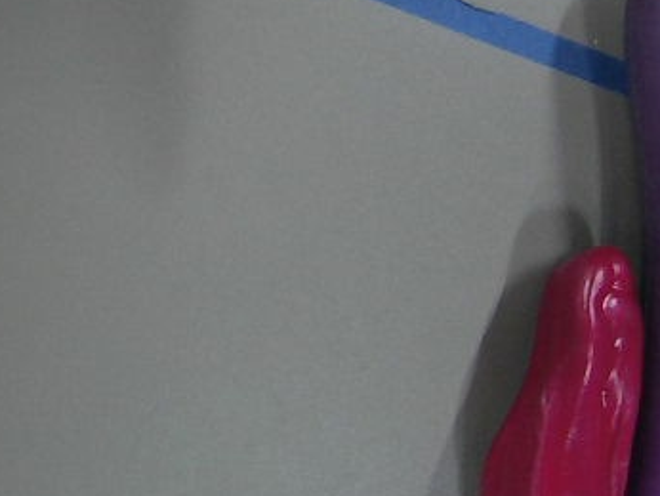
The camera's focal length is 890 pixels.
point x=151, y=109 z-depth (centimeters) ... 25
point x=205, y=187 to point x=151, y=109 dist (centimeters) ... 3
depth at point x=205, y=187 (centimeters) ... 26
